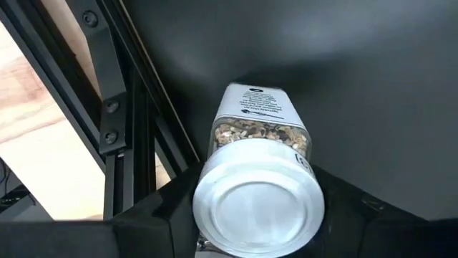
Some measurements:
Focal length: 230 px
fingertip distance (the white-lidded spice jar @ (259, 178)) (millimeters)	35
